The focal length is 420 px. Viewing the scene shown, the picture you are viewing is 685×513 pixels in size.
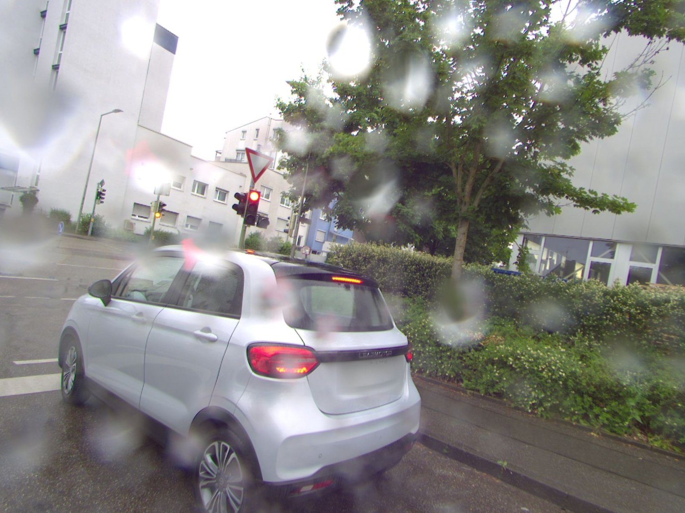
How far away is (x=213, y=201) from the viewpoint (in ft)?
136

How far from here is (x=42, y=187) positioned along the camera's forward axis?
95.3 feet

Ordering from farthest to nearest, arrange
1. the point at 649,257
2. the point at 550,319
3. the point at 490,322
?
the point at 649,257
the point at 490,322
the point at 550,319

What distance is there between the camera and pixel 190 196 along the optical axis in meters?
39.4

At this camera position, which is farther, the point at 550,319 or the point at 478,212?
the point at 478,212

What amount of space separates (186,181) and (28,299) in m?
31.9

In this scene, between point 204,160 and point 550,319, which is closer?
point 550,319

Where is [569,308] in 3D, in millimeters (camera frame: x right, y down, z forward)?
(3794, 840, 7068)

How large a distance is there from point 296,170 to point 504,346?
12.6 metres

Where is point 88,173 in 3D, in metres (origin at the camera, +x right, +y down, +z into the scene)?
(-17.44, -5.49, 29.10)

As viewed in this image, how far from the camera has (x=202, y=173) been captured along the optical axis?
40.1m

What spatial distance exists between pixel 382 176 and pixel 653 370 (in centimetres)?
589

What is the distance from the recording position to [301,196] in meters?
17.0

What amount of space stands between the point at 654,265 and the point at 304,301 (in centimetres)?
1556

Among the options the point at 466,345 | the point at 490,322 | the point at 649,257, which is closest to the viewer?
the point at 466,345

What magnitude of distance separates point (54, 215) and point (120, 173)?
6625mm

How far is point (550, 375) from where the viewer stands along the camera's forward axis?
5.33 m

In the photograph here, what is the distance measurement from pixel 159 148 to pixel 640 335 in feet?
123

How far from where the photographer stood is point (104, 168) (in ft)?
106

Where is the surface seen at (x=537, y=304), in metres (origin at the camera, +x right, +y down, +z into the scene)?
(3.43, 0.81, 7.46)

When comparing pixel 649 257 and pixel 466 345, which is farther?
pixel 649 257

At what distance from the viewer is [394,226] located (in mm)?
17755

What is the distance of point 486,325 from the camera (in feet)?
24.6
